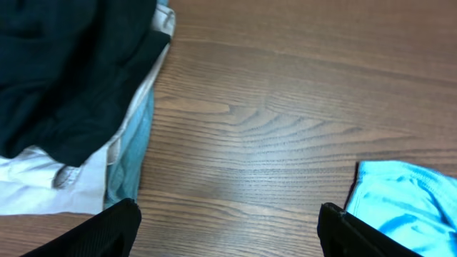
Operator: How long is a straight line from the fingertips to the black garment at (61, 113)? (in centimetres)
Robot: 18.4
